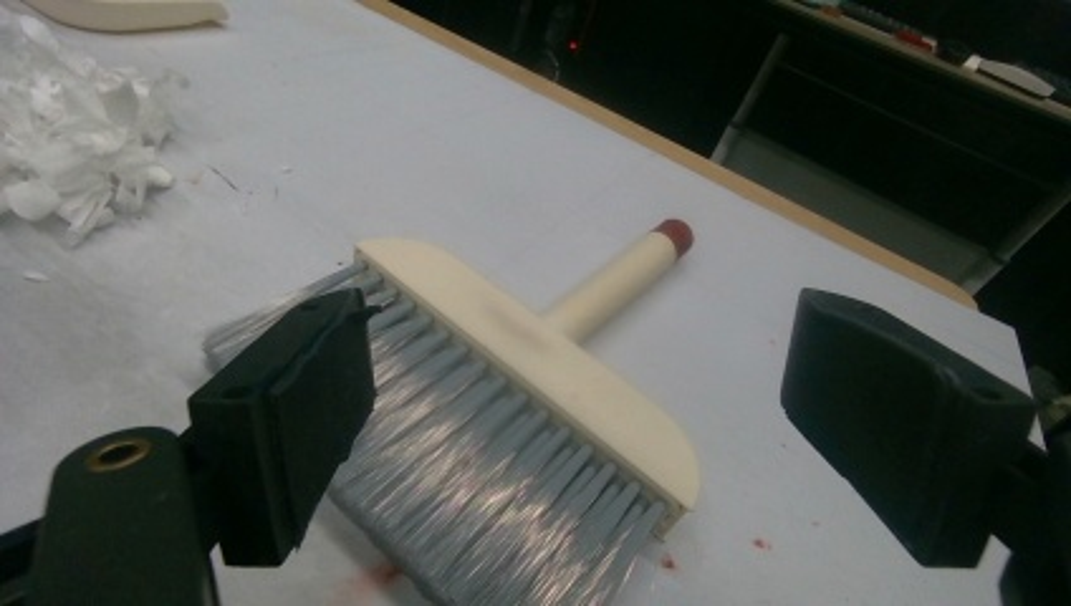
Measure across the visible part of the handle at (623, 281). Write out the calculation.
True size ≈ 2.2 cm
Endpoints: (609, 262), (635, 296)
Size in the image = √((635 − 609)² + (296 − 262)²) = 43 px
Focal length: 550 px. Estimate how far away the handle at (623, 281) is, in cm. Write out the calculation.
Depth = focal length × true size ÷ size in the image = 550 × 2.2 ÷ 43 = 28.1 cm
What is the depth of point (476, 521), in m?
0.159
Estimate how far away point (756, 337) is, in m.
0.292
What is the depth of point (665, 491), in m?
0.176
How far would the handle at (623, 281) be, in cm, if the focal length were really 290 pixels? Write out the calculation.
Depth = focal length × true size ÷ size in the image = 290 × 2.2 ÷ 43 = 14.8 cm
